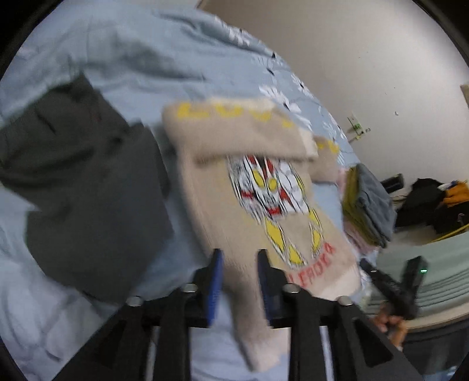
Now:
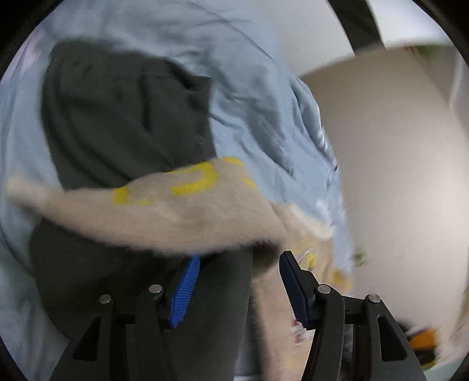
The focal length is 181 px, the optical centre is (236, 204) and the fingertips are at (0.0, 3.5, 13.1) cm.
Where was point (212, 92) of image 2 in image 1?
[87, 77]
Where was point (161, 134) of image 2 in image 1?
[63, 128]
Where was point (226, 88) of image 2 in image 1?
[98, 65]
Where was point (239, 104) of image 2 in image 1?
[118, 64]
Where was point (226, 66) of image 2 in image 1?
[87, 54]
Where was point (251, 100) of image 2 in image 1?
[123, 56]
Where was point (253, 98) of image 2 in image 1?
[123, 54]
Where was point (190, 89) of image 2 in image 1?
[69, 90]
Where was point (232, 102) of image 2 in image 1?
[110, 68]
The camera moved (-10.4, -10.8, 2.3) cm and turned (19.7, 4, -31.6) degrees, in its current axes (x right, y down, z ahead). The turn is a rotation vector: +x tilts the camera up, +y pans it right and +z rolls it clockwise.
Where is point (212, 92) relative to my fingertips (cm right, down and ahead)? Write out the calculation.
Match in image 1: (87, 77)
Lens distortion: too large to triangulate
Depth ≈ 25.2 cm
Right of the camera ≈ -3.9 cm
Down from the camera ≈ -18.3 cm
Offset = (right, down, depth) - fingertips = (-3.9, -18.3, 25.2) - (0.0, 3.5, 13.1) = (-3.9, -21.8, 12.1) cm
Between the fingers? no
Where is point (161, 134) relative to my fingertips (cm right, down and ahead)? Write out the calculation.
Match in image 1: (63, 128)
Lens distortion: too large to triangulate
Depth ≈ 16.8 cm
Right of the camera ≈ -7.9 cm
Down from the camera ≈ -7.3 cm
Offset = (right, down, depth) - fingertips = (-7.9, -7.3, 16.8) - (0.0, 3.5, 13.1) = (-7.9, -10.8, 3.7) cm
Between the fingers? no
